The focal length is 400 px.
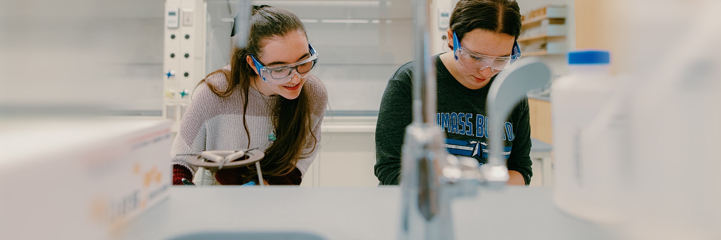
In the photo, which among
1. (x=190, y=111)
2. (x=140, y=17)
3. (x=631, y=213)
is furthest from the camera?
(x=190, y=111)

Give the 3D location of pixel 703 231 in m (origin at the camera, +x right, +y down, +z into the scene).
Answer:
(0.35, 0.11, 0.41)

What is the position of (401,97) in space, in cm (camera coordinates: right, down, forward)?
(12, -7, 120)

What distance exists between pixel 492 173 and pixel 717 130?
0.71ft

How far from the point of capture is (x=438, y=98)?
128 centimetres

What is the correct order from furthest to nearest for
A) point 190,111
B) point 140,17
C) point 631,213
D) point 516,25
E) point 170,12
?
point 170,12 > point 190,111 > point 516,25 > point 140,17 > point 631,213

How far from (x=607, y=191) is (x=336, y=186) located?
493mm

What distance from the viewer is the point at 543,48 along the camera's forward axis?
9.34 feet

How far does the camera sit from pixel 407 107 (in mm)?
1182

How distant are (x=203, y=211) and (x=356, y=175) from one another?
2246 millimetres

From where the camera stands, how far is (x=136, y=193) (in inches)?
22.2

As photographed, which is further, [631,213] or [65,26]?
[631,213]

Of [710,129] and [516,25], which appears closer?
[710,129]

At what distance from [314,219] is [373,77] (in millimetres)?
2590

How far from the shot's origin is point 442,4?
8.49 feet

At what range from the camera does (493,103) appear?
0.42 metres

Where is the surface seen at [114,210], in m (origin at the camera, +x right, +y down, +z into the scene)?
(-0.30, 0.11, 0.49)

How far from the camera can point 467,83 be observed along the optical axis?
1.29 metres

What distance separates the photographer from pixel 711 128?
15.4 inches

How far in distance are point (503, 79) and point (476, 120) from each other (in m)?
0.86

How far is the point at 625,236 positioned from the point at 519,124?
81 cm

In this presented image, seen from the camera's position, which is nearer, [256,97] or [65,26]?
[65,26]

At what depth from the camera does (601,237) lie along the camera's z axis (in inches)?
20.5
